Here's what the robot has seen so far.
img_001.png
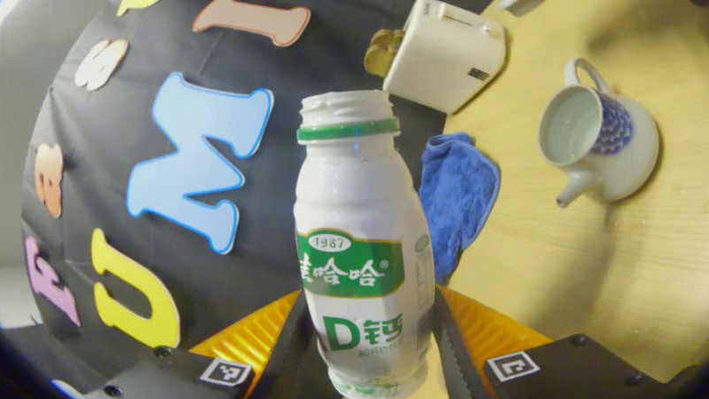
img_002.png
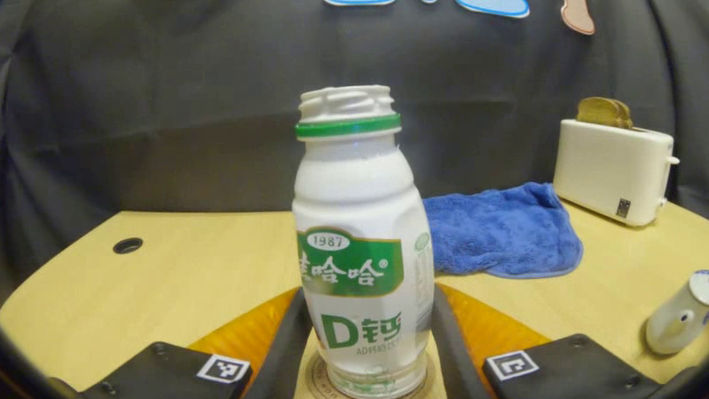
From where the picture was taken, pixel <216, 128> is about 15.8in away.
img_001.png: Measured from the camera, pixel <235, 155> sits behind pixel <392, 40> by 5.2in.
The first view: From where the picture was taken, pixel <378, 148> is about 3.8in away.
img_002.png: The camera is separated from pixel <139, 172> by 16.4in.
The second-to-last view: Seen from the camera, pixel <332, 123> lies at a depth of 3.6in.
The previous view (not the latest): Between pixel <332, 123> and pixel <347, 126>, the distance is 0.2in.
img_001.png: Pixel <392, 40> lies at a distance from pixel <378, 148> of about 17.4in.
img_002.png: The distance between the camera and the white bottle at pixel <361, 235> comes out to 3.7in.
